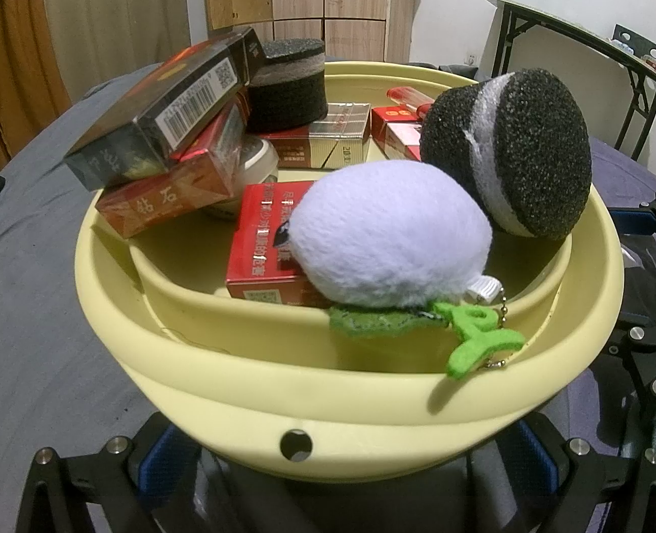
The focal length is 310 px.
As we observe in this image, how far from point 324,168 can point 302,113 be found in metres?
0.03

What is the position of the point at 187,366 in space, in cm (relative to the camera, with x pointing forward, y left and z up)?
(6.2, 3.2, -2.2)

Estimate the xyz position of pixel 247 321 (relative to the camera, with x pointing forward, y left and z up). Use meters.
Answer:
(0.075, 0.020, -0.014)

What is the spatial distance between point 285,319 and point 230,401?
0.02 m

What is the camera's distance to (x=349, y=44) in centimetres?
135.7

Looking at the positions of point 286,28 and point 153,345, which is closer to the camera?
point 153,345

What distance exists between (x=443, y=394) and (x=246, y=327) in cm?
5.1

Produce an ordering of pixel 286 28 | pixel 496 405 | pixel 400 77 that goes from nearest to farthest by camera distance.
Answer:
pixel 496 405
pixel 400 77
pixel 286 28

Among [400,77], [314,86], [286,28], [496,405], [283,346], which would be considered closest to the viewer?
[496,405]

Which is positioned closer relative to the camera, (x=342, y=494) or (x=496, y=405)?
(x=496, y=405)

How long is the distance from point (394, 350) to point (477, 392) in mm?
24

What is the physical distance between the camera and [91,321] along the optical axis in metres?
0.07

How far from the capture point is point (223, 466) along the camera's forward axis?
0.08 metres

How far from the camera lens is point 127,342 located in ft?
0.21

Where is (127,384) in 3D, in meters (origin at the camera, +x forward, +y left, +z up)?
(0.108, 0.090, -0.050)

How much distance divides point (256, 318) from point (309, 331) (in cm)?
1.3

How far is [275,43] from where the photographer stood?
0.15 meters

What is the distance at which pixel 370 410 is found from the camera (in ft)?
0.18

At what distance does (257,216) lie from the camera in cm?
10.5

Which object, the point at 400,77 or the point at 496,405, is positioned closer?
the point at 496,405

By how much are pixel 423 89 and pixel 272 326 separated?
21.6 centimetres

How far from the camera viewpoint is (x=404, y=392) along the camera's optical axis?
0.186ft

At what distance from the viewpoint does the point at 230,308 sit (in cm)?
7.5
